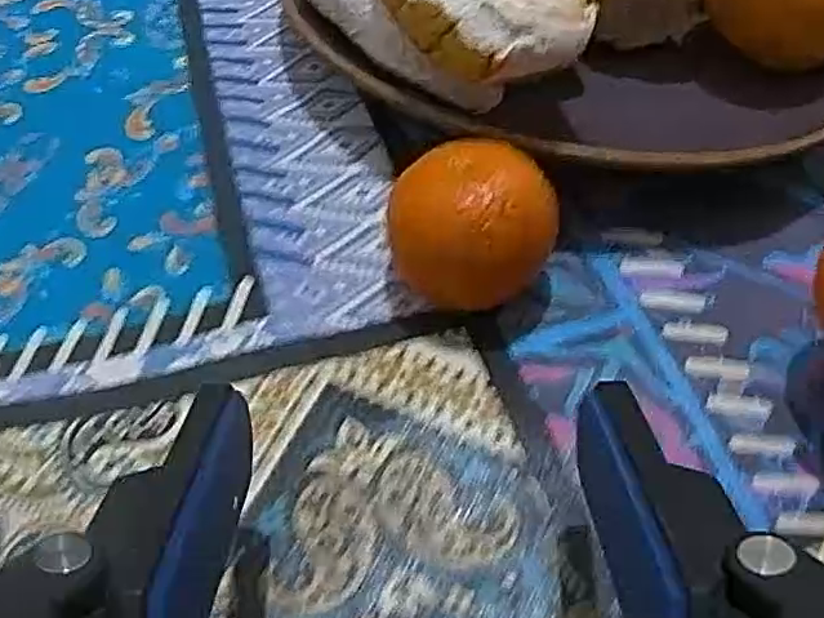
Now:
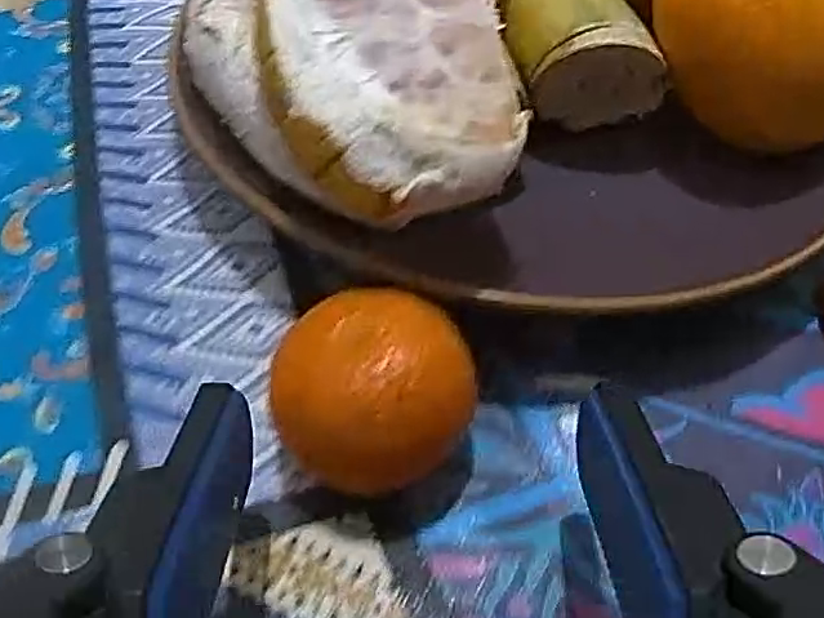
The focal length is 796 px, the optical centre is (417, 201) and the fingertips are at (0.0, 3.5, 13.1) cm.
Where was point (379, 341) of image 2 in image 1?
[483, 168]
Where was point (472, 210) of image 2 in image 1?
[552, 84]
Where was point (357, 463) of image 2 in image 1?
[462, 276]
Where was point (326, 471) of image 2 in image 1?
[432, 291]
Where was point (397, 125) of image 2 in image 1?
[498, 4]
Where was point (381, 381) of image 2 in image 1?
[486, 197]
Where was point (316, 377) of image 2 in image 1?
[427, 205]
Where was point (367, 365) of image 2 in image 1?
[474, 185]
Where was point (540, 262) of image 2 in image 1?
[603, 134]
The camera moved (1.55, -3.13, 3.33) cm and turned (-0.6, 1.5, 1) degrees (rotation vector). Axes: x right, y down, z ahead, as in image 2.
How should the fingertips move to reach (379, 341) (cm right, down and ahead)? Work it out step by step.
Match in image 1: (483, 168)
Lens distortion: small
Corrected for the turn = (483, 168) rotated by (0.6, -1.5, -1) degrees = (461, 159)
Parallax in y = 159 - 341 = -182 px
Pixels from centre = 159 - 201 = -42 px
Depth = (focal length * move down - pixels from centre * move ahead) / parallax = (796 * (-3.13) - (-42) * 3.33) / (-182) = (-2491.48 - (-139.86)) / (-182) = -2351.62 / (-182) = 12.9 cm
Right of the camera = (x - centre x) * depth / focal length = (379 - 417) * 12.9 / 796 = -0.6 cm
Down from the camera = (y - centre y) * depth / focal length = (341 - 201) * 12.9 / 796 = 2.3 cm
Offset = (right, down, depth) - fingertips = (-0.6, 2.3, 12.9) - (0.0, 3.5, 13.1) = (-0.6, -1.2, -0.2) cm
If I closed now, would that point be between the fingertips? maybe
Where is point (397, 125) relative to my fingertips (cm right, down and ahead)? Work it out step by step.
Match in image 1: (498, 4)
Lens distortion: small
Corrected for the turn = (498, 4) rotated by (0.6, -1.5, -1) degrees = (474, -6)
Parallax in y = -6 - 125 = -131 px
Pixels from centre = -6 - 201 = -207 px
Depth = (focal length * move down - pixels from centre * move ahead) / parallax = (796 * (-3.13) - (-207) * 3.33) / (-131) = (-2491.48 - (-689.31)) / (-131) = -1802.17 / (-131) = 13.8 cm
Right of the camera = (x - centre x) * depth / focal length = (397 - 417) * 13.8 / 796 = -0.3 cm
Down from the camera = (y - centre y) * depth / focal length = (125 - 201) * 13.8 / 796 = -1.3 cm
Offset = (right, down, depth) - fingertips = (-0.3, -1.3, 13.8) - (0.0, 3.5, 13.1) = (-0.3, -4.8, 0.7) cm
If I closed now, would that point be between the fingertips? no
